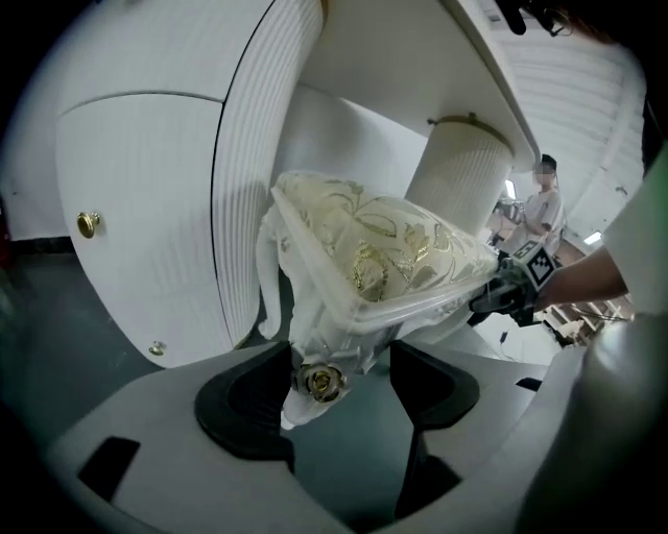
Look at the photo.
The distance from the camera to point [273, 319] exceeds that to point [317, 261] by 265 millimetres.
From the viewpoint of this photo, the gold rosette near [318, 384] is 73 millimetres away.
The distance from the camera to point [360, 244] comes out to 58 millimetres.
The camera is separated from point [334, 247] by 69 millimetres.
The photo places point [316, 245] at a depth of 79 millimetres.
From where the picture was taken, point [422, 286] is about 62 millimetres away.
Taking depth into account, the gold rosette near [318, 384] and point [316, 245] are 74 millimetres apart.
The distance between the lens and point [357, 202] is 71 millimetres.
